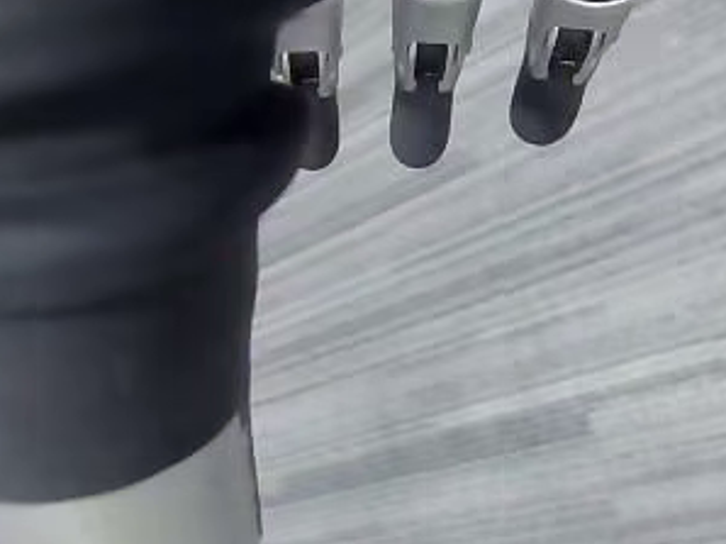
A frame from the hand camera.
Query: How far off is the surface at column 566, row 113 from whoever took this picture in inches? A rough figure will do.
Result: 7 inches
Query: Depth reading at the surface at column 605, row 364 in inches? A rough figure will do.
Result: 24 inches
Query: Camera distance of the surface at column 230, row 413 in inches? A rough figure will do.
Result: 3 inches
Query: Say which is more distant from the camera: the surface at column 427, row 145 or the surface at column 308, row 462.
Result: the surface at column 308, row 462
